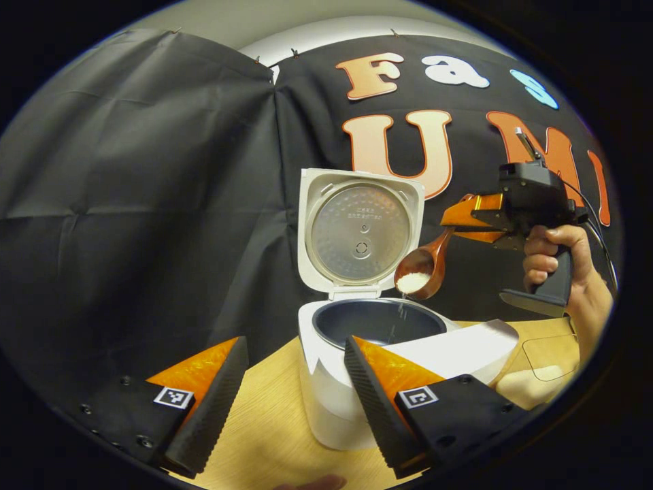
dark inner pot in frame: True
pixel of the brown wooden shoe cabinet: Brown wooden shoe cabinet not visible
